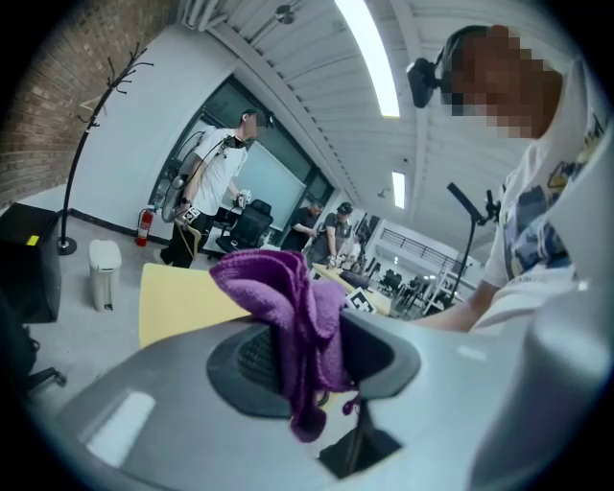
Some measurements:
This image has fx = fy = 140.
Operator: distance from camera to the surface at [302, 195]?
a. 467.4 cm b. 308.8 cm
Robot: b.
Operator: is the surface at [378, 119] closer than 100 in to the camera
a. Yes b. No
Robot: a.
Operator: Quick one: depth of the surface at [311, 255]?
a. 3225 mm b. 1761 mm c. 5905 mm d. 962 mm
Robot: b.
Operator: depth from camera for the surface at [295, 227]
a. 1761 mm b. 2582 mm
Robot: a.
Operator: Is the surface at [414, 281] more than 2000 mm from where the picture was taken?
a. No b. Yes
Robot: b.
